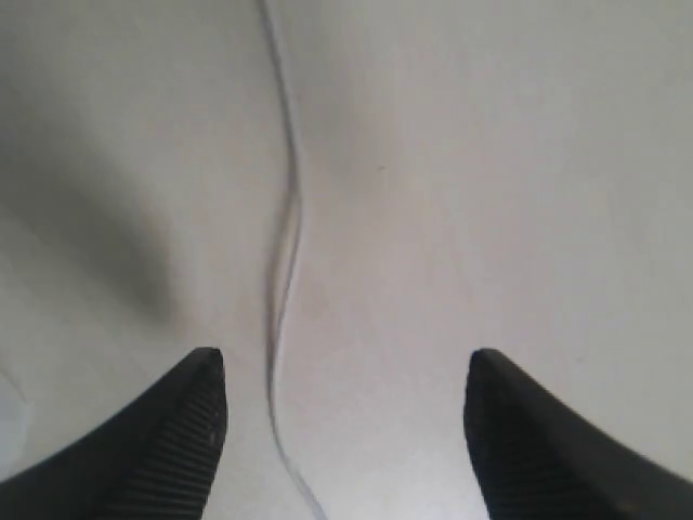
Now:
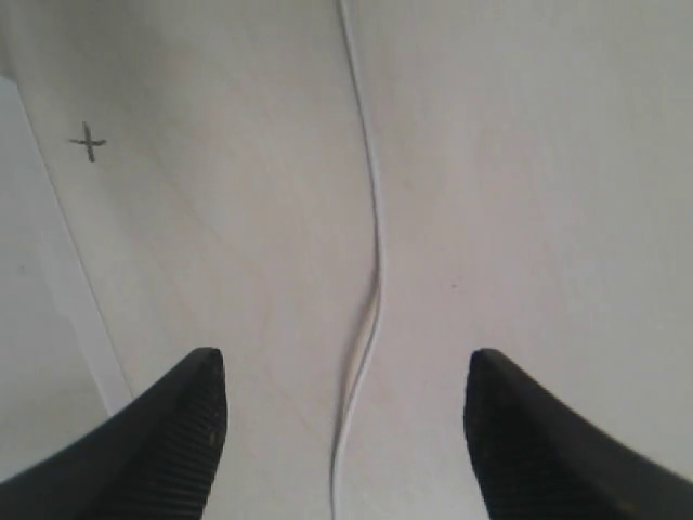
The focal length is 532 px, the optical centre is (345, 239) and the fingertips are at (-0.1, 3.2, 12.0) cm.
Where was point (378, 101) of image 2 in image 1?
out of view
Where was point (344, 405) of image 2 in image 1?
[275, 325]
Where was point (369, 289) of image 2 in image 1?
[287, 193]
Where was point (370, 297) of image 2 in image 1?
[289, 202]
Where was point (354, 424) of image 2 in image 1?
[286, 343]
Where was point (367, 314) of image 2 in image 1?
[287, 221]
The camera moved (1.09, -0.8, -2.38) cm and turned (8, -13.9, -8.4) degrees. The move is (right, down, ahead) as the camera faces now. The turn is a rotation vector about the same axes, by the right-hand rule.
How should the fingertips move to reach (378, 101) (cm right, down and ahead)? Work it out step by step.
Same point in image 1: out of view, so can't triangulate
Estimated depth ~ 15.2 cm
Right of the camera = (x - centre x) * depth / focal length = (378 - 345) * 15.2 / 532 = 0.9 cm
Down from the camera = (y - centre y) * depth / focal length = (101 - 239) * 15.2 / 532 = -3.9 cm
From the fingertips = (right, down, depth) - fingertips = (0.9, -3.9, 15.2) - (-0.1, 3.2, 12.0) = (1.0, -7.1, 3.2) cm
If I closed now, would that point be between the fingertips? no
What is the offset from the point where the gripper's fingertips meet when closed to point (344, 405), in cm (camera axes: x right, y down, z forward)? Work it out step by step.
Same point in image 1: (275, 325)
Lens distortion: small
Corrected for the turn = (275, 325) rotated by (-8, 13.9, 8.4) degrees = (387, 401)
Parallax in x = 387 - 344 = 43 px
Pixels from centre = 387 - 345 = 42 px
Depth = (focal length * move right - pixels from centre * move ahead) / parallax = (532 * 1.09 - 42 * (-2.38)) / 43 = (579.88 - (-99.96)) / 43 = 679.84 / 43 = 15.8 cm
Right of the camera = (x - centre x) * depth / focal length = (344 - 345) * 15.8 / 532 = 0.0 cm
Down from the camera = (y - centre y) * depth / focal length = (405 - 239) * 15.8 / 532 = 4.9 cm
From the fingertips = (right, down, depth) - fingertips = (0.0, 4.9, 15.8) - (-0.1, 3.2, 12.0) = (0.1, 1.7, 3.8) cm
If I closed now, would that point be between the fingertips? no
